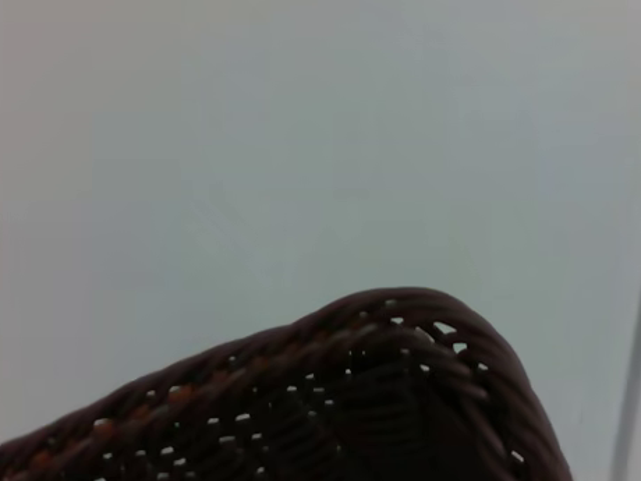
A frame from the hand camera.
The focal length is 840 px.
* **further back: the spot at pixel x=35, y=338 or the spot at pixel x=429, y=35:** spot at pixel x=35, y=338
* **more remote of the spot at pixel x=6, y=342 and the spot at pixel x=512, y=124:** spot at pixel x=6, y=342
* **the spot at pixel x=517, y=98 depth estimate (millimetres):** 461
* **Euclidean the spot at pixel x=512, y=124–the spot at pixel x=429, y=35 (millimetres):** 66
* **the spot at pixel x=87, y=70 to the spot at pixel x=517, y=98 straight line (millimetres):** 244
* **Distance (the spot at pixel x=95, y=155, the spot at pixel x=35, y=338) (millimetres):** 127
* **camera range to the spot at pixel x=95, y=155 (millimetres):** 507
